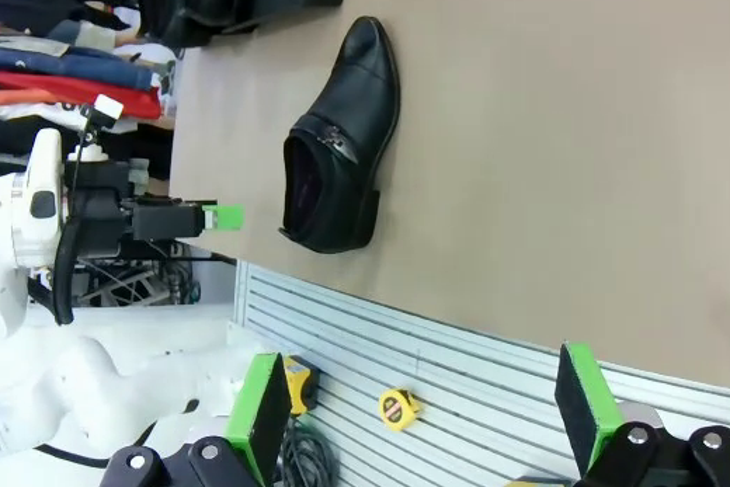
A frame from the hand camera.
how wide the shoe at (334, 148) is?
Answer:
It's about 0.103 meters across.
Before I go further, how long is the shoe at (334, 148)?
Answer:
0.274 meters end to end.
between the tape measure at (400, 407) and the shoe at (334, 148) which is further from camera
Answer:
The tape measure is deeper.
